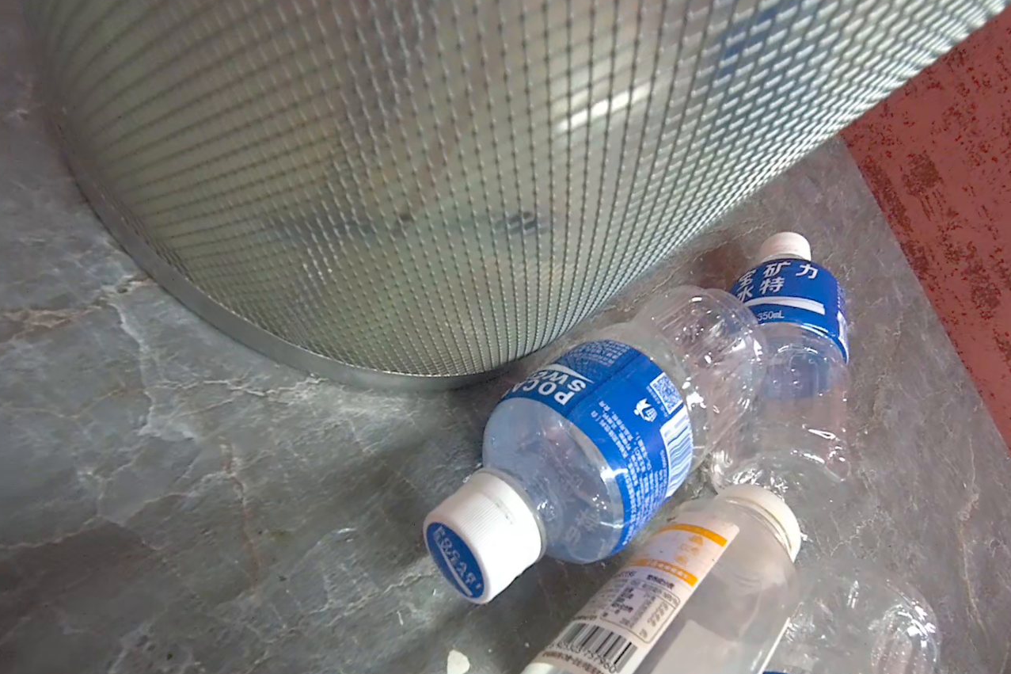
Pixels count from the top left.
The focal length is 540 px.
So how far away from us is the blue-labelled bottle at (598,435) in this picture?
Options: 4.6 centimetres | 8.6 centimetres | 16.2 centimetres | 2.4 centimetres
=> 16.2 centimetres
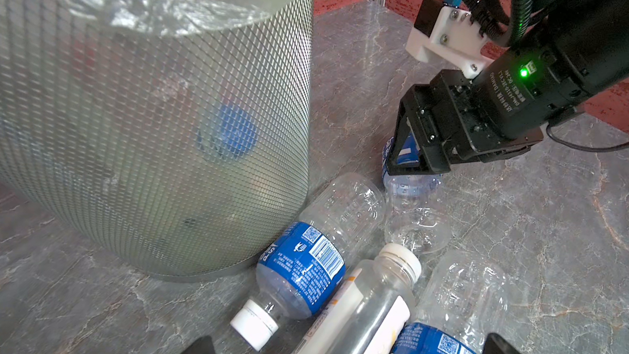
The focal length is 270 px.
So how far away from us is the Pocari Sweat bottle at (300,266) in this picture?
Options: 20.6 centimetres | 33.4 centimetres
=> 20.6 centimetres
